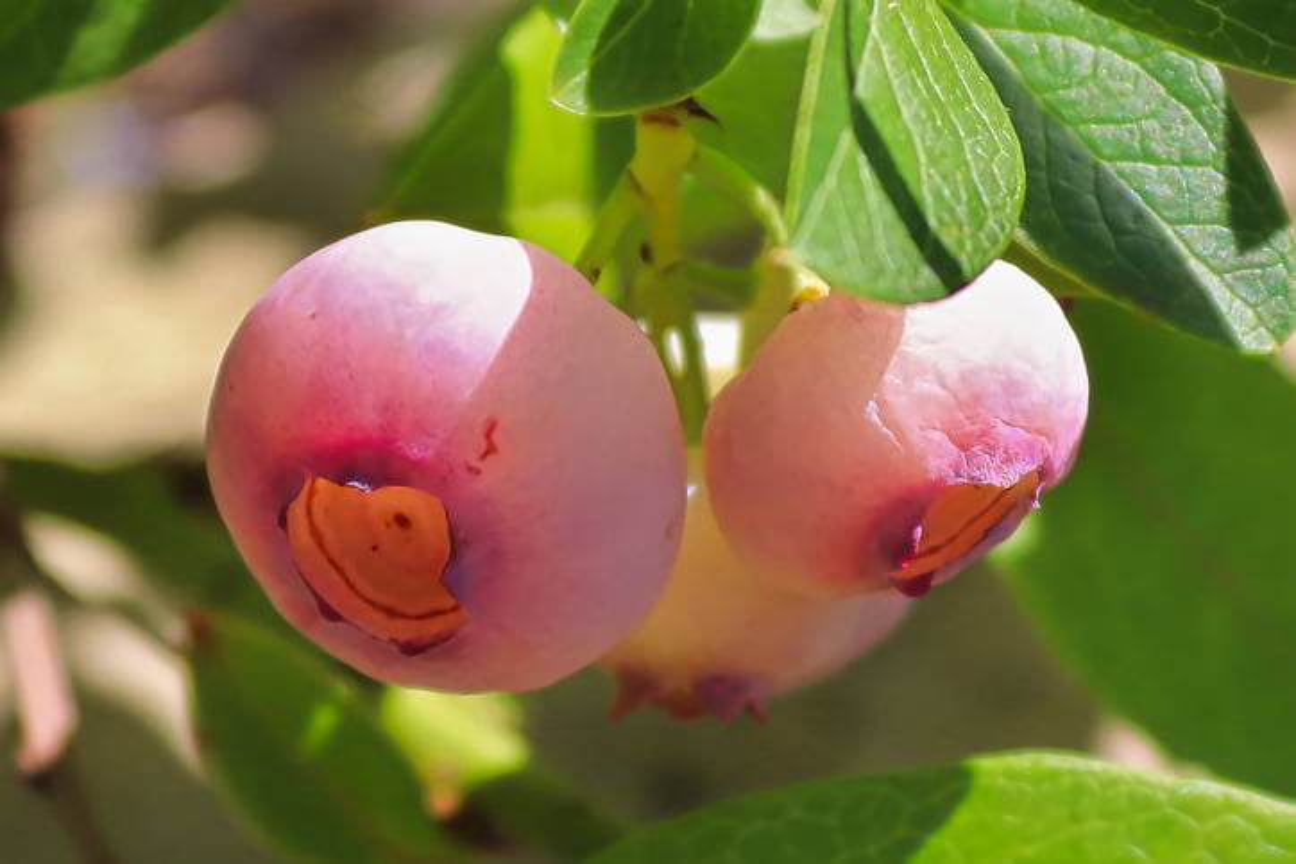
The distance from the camera to the thin stem at pixel (666, 260) comes out to 0.073 m.
Looking through the camera, the large pink blueberry at pixel (448, 458) is about 0.059 m away.
From the thin stem at pixel (666, 260) to the large pink blueberry at pixel (448, 458) it is 0.017 m.
Seen from the camera, of the berry cluster at pixel (573, 480) and pixel (238, 700) the further one is pixel (238, 700).
Pixel (972, 517) lies at roughly 0.065 m from the camera.
Pixel (725, 619) has a depth from the camera of 0.073 m.
